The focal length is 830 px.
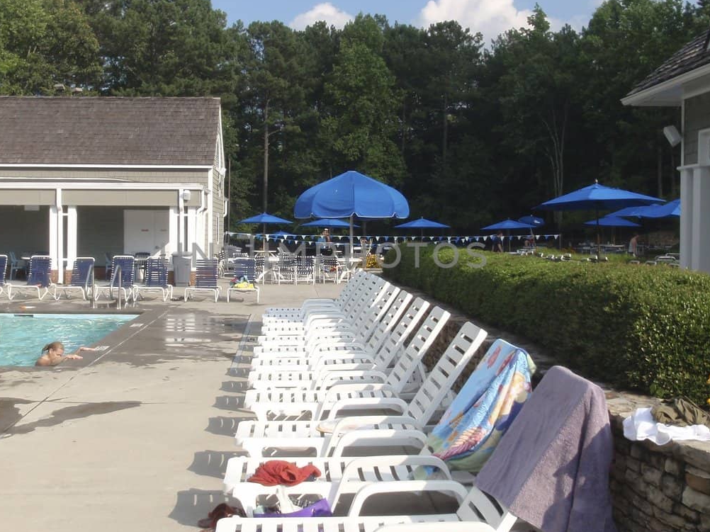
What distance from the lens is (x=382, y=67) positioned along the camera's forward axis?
4866 cm

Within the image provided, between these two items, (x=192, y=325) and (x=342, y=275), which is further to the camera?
(x=342, y=275)

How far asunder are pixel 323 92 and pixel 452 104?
7948mm

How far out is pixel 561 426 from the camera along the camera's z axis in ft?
12.0

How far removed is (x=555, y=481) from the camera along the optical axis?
3597mm

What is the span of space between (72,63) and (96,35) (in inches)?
90.6

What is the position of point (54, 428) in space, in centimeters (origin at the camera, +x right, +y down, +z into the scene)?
(-242, 130, 655)

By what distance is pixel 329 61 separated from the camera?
52.1 m

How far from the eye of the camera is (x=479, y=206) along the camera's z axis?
44955mm

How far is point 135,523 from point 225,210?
2891 cm

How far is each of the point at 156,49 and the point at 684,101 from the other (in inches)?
1598

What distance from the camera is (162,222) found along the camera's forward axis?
964 inches

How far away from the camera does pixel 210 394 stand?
7987 mm

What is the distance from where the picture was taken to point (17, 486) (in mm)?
5114

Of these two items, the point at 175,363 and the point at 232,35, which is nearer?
the point at 175,363

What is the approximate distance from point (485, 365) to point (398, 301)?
3.53 m

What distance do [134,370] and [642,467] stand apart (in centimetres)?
670

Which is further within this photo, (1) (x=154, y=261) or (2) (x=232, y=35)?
(2) (x=232, y=35)

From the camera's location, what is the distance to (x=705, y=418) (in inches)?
142

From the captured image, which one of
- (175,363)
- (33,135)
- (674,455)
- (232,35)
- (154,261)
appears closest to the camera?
(674,455)

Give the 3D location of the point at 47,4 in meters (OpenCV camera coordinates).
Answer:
(-17.83, -15.18, 46.94)

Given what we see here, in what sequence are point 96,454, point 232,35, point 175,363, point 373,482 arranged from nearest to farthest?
1. point 373,482
2. point 96,454
3. point 175,363
4. point 232,35

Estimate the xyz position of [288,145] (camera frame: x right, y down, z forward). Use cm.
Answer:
(-404, -724, 4932)
